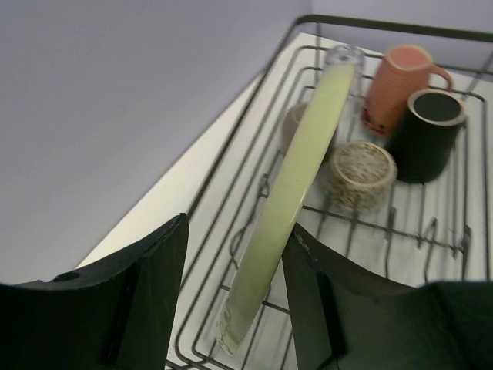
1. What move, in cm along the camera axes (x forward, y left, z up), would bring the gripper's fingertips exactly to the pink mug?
15.6, -17.1, 14.0
